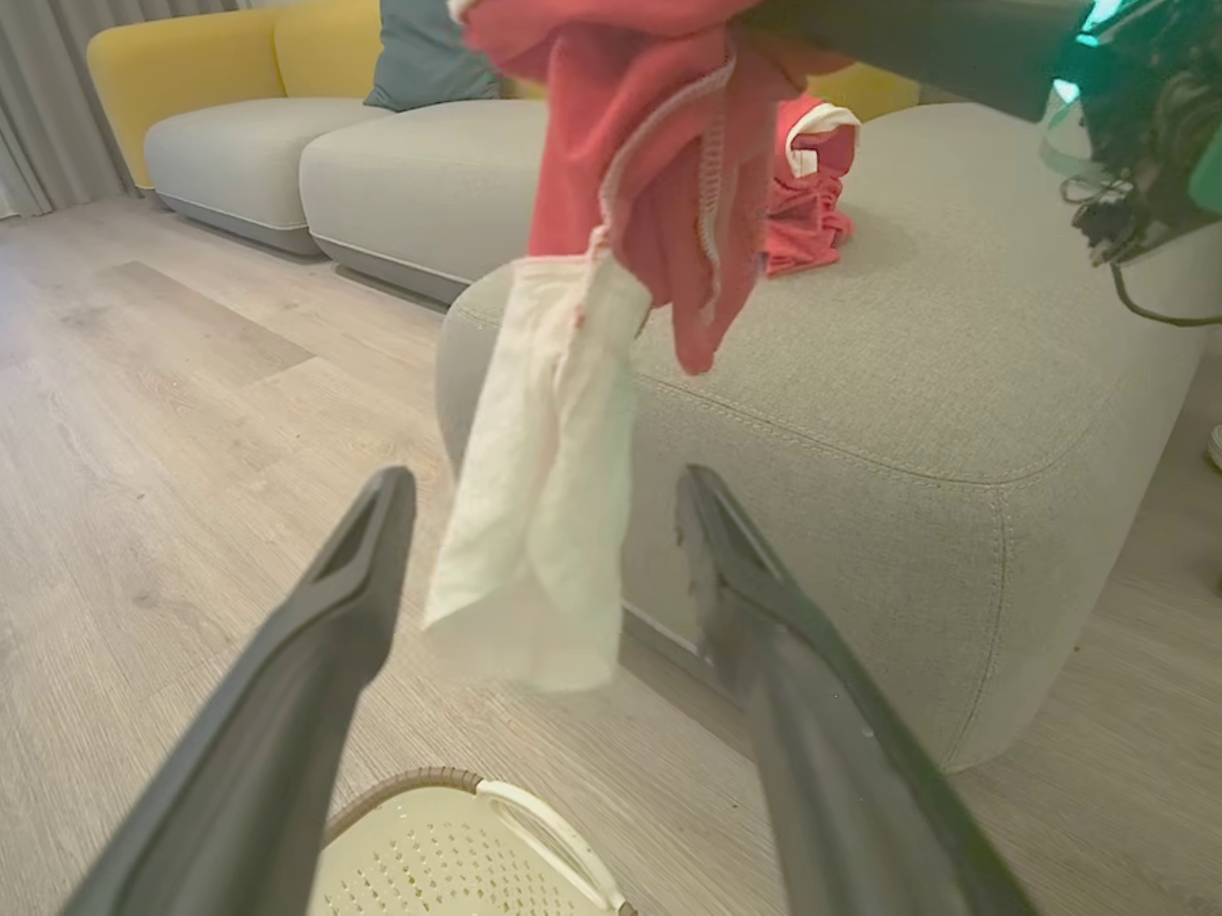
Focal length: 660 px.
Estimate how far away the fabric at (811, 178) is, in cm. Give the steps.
Real size ≈ 12.1 cm
Endpoints: (806, 269), (817, 100)
Size in the image = √((817 − 806)² + (269 − 100)²) = 169 px
Depth = focal length × real size / size in the image = 660 × 12.1 / 169 = 47.3 cm
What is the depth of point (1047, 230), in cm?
55.5
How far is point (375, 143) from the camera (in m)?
1.443
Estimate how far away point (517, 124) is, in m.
1.339
